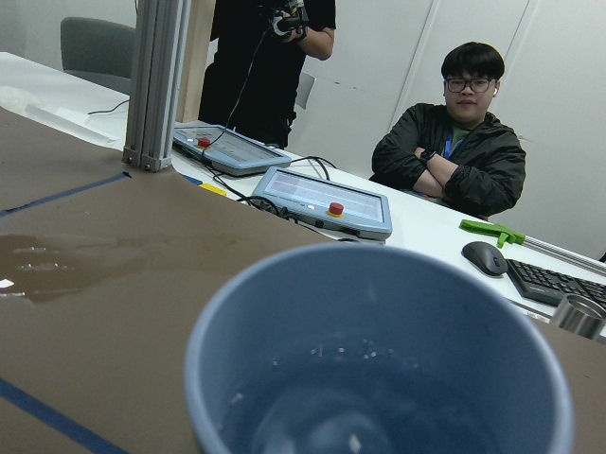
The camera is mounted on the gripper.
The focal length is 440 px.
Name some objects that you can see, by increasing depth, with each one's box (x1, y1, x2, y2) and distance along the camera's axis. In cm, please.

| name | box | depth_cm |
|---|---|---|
| metal cup | [550, 294, 606, 340] | 56.7 |
| aluminum profile post | [122, 0, 190, 172] | 57.0 |
| black keyboard | [507, 259, 606, 308] | 86.2 |
| black computer mouse | [461, 241, 508, 276] | 90.9 |

